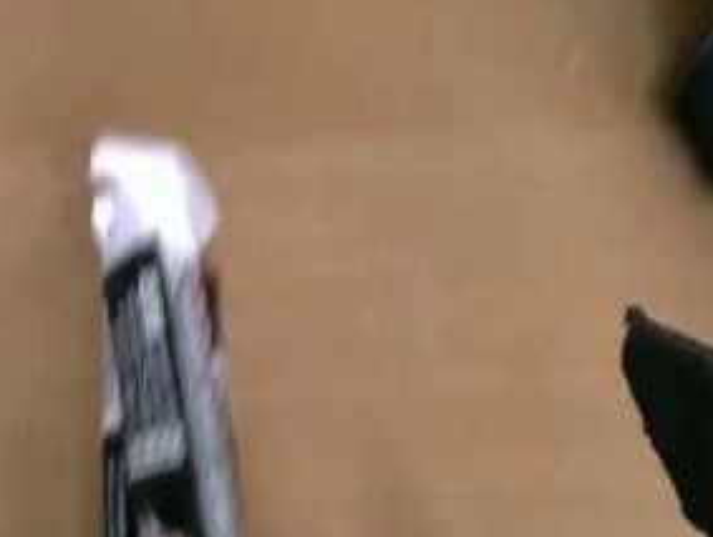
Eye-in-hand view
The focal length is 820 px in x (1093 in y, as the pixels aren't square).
Q1. What distance separates the point at (605, 69) from the camera (mm)?
A1. 411 mm

Q2. depth from camera for the point at (187, 142)
(Unit: mm)
A2. 319 mm

Q3. I need to know: is the point at (217, 444) over 380 mm from the camera? Reply YES or NO.
A3. NO

Q4. At what distance from the camera does the point at (419, 480) appear (mm)?
A4. 288 mm

Q5. Could you estimate how far the point at (36, 94) is from the camera (mm)?
A5. 307 mm

Q6. Of the point at (76, 502) and the point at (384, 404), which one is farther from the camera?
A6. the point at (384, 404)

Q7. Please compute the straight-line distance between the point at (187, 142) and the point at (419, 480). (Unit: mm)
A7. 132 mm

